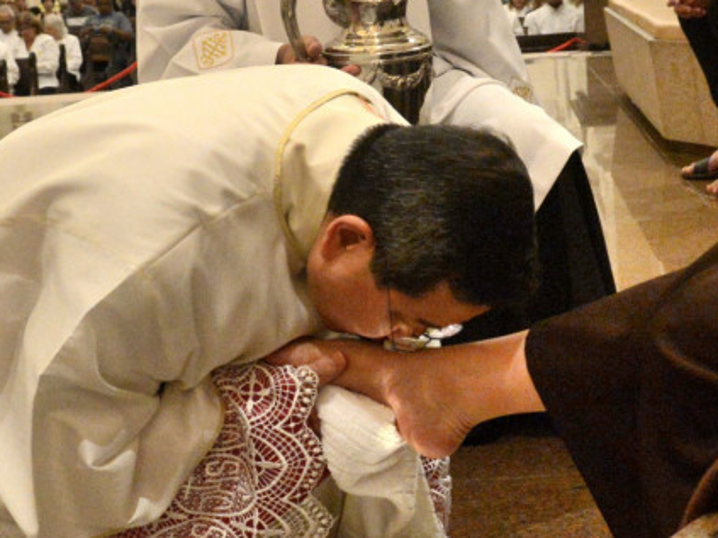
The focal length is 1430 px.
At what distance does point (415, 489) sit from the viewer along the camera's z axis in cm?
236

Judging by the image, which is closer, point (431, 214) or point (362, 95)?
point (431, 214)

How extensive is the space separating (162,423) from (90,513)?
0.17 metres

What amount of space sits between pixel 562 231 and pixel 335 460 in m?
1.29

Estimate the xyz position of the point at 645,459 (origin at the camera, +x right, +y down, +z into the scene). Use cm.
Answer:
(36, 24, 179)

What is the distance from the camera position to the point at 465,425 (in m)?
2.24

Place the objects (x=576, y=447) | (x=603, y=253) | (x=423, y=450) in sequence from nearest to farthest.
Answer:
(x=576, y=447) < (x=423, y=450) < (x=603, y=253)

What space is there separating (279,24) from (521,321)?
112 centimetres

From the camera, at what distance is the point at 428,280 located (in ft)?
6.88

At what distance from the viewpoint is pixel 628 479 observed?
6.20ft

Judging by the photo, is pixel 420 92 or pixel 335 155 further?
pixel 420 92

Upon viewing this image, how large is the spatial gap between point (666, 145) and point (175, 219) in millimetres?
4986

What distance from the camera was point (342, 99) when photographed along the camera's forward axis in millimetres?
2348

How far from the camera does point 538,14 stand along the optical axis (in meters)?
15.1

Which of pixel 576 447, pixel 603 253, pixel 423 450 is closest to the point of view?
pixel 576 447

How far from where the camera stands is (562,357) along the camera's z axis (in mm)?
1892

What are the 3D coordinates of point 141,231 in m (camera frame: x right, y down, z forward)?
(-0.31, -0.05, 2.08)

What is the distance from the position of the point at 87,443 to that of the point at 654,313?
852 millimetres

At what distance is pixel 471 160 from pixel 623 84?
630 centimetres

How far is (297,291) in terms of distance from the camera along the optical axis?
228 centimetres

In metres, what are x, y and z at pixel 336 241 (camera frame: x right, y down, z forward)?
(-0.03, -0.04, 2.16)

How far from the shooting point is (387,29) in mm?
3506

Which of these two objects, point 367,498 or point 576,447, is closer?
point 576,447
